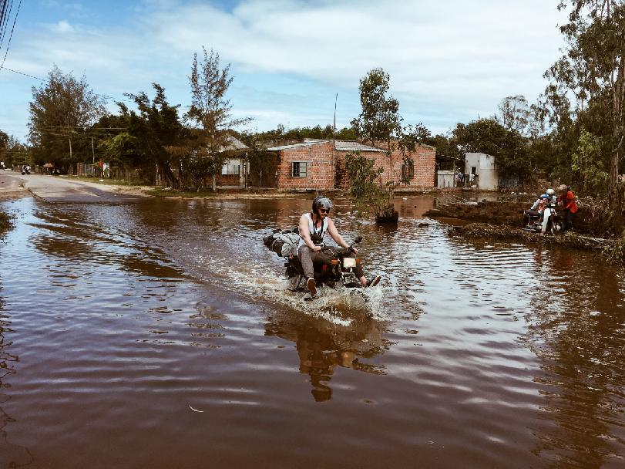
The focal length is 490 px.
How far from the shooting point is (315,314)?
725cm

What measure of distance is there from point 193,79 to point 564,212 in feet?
104

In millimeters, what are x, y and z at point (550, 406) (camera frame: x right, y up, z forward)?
(2107, -1517, 4352)

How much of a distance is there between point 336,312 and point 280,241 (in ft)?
6.71

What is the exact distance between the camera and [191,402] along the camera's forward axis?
4.26 metres

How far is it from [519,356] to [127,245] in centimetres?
1119

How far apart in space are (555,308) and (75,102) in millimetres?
83905

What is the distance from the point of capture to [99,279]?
929cm

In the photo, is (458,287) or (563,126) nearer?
(458,287)

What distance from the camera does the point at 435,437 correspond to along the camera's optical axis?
3773 millimetres

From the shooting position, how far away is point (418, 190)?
153 ft

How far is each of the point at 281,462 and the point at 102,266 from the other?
27.8 feet

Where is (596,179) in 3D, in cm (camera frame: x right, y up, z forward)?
(939, 182, 1628)

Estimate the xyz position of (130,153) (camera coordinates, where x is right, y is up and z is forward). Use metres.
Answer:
(-18.33, 8.12, 49.56)

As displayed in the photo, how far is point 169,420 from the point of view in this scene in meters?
3.92

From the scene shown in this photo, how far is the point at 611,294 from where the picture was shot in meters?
8.88

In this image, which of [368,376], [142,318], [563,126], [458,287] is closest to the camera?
[368,376]

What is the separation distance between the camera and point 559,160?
32.3 m

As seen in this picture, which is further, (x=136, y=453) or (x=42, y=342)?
(x=42, y=342)

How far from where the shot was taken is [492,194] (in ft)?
150

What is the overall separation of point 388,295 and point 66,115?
81.5 metres

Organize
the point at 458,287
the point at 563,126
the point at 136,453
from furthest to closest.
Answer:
the point at 563,126, the point at 458,287, the point at 136,453

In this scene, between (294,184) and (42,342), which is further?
(294,184)
